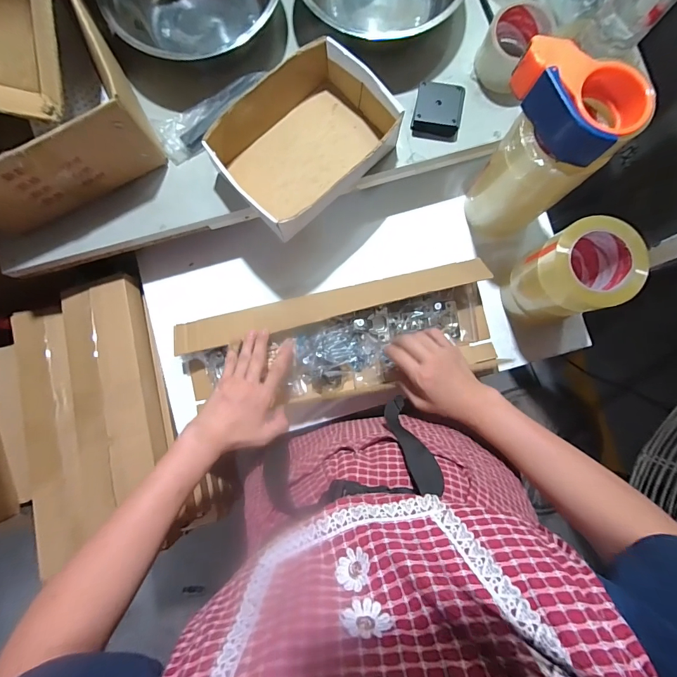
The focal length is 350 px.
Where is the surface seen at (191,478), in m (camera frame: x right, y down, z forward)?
(-0.173, 0.166, 0.415)

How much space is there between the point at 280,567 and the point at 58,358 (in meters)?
0.548

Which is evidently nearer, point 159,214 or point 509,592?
point 509,592

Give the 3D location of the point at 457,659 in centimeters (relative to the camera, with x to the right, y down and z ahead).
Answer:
(6.2, 16.8, 18.4)

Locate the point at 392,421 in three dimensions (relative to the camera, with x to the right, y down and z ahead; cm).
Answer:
(6.5, 10.0, 42.5)

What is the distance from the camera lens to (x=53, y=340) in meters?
0.590

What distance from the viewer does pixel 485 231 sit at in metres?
0.597

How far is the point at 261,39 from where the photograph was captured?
0.548 m

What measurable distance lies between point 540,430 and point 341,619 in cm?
32.6

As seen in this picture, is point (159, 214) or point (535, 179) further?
point (159, 214)

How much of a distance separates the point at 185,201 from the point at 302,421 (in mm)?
380

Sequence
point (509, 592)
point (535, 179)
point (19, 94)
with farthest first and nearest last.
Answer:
point (19, 94) > point (535, 179) > point (509, 592)

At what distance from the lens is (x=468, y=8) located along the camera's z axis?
0.540m

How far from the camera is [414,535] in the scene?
0.244 metres

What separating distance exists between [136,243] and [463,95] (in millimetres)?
527

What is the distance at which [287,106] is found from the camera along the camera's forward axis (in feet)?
1.681

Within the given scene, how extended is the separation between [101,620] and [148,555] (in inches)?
2.29

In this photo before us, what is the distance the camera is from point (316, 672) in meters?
0.184

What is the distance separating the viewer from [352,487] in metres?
0.345

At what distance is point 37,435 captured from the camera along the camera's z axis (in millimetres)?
577

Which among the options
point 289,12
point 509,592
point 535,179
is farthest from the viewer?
point 289,12

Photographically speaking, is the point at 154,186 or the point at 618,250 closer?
the point at 618,250

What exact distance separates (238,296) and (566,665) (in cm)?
56.1
